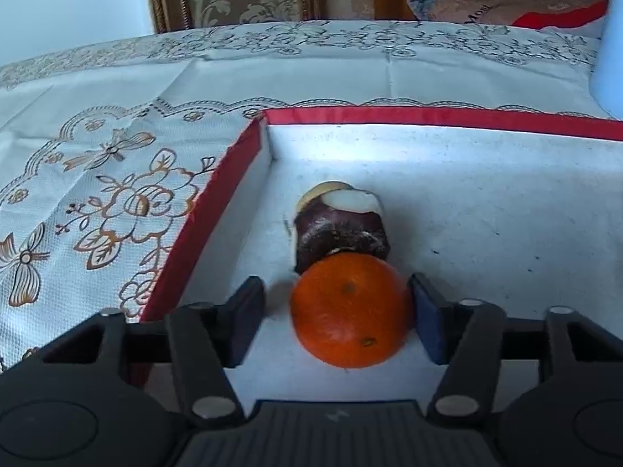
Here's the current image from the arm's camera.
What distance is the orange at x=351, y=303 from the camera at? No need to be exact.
It's roughly 5 inches from the lens.
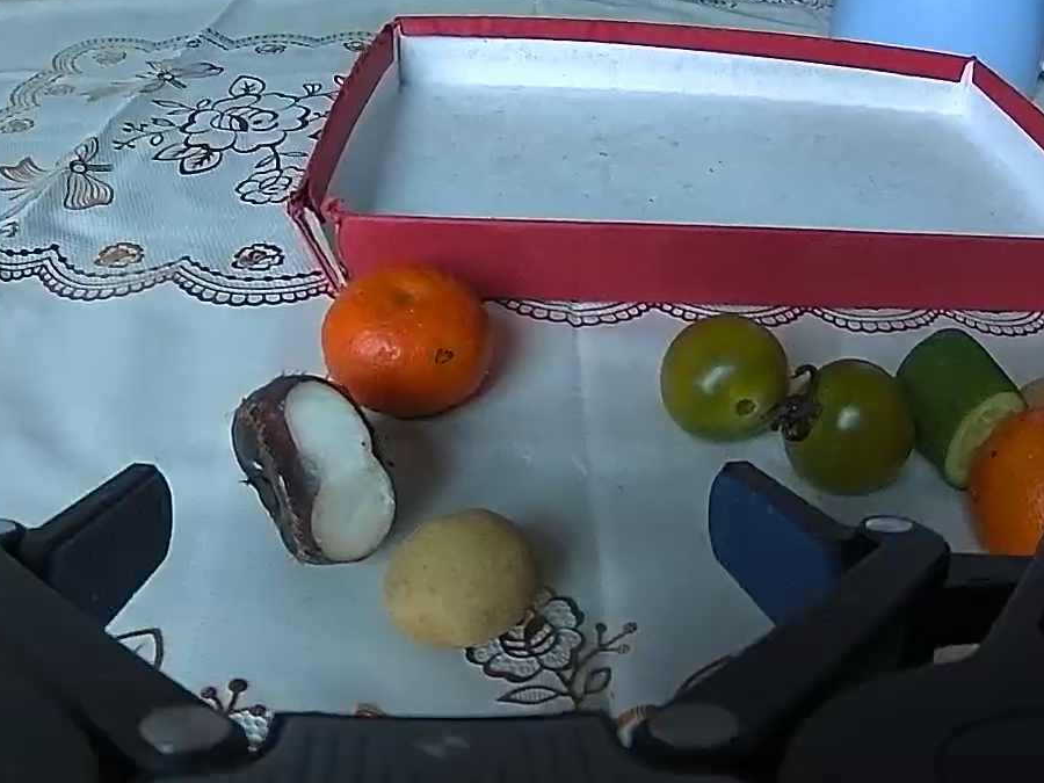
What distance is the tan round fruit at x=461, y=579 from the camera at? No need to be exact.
It's roughly 6 inches from the lens.
